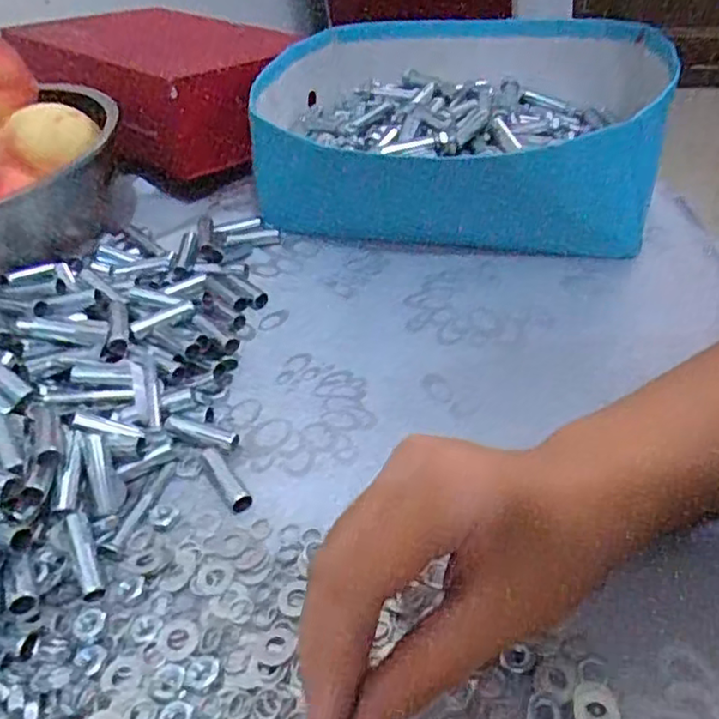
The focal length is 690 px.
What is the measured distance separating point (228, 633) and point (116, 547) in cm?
7.4

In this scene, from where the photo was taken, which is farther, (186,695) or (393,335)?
(393,335)

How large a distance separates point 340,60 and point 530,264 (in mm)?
260

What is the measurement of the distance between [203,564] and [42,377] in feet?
0.48

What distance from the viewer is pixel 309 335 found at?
0.44m

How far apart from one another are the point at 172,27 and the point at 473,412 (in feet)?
1.79

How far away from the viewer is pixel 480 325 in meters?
0.42

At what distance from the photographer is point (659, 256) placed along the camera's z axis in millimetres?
459

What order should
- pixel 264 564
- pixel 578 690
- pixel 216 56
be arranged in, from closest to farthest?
pixel 578 690 → pixel 264 564 → pixel 216 56

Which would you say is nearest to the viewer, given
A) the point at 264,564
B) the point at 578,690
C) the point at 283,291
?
the point at 578,690

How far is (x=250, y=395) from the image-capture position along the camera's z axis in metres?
0.40

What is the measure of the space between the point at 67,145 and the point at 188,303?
176 mm

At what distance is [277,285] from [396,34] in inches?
10.66

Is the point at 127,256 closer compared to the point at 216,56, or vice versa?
the point at 127,256

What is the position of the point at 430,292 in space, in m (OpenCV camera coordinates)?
(0.047, -0.045, 0.451)

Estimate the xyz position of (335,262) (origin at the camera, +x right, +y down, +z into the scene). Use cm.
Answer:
(-1.7, -7.1, 49.1)

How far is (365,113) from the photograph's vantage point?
0.52 metres

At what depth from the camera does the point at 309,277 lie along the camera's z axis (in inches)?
19.03

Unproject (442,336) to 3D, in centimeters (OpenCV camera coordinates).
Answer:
(5.1, -1.5, 41.9)

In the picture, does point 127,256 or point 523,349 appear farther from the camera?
point 127,256

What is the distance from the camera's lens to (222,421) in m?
0.39

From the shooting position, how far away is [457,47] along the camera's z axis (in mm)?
577

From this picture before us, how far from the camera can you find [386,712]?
192 mm
